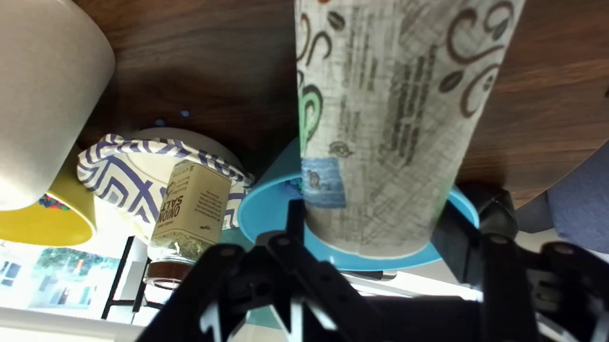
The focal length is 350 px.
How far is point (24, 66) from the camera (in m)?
0.171
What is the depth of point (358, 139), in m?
0.112
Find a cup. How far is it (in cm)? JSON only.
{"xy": [380, 143], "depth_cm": 11.1}
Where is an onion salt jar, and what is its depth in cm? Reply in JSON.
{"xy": [192, 204], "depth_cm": 27.5}
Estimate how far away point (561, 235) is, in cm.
103.1
